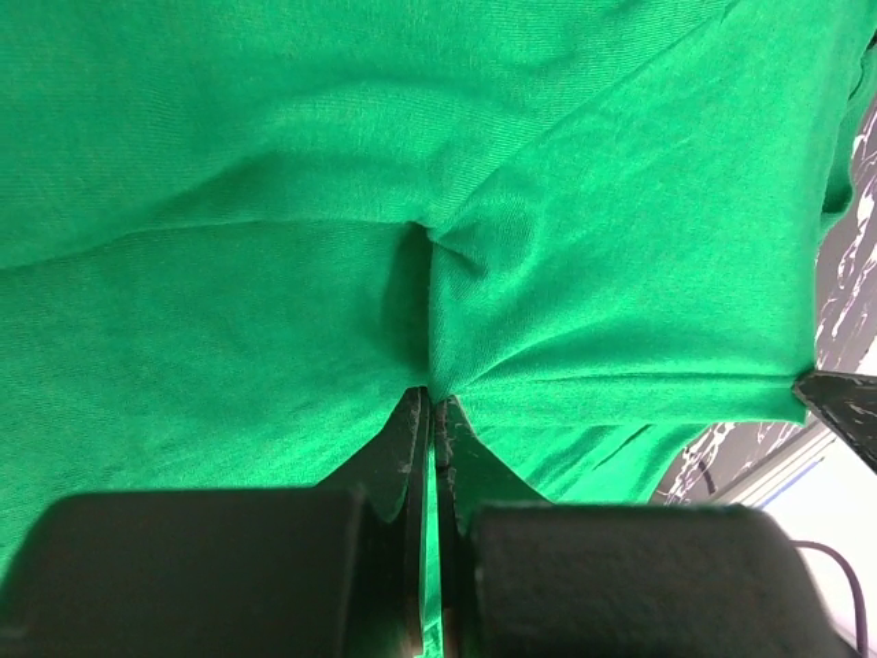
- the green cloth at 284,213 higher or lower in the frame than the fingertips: higher
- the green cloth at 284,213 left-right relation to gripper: left
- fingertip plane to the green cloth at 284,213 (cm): 0.9
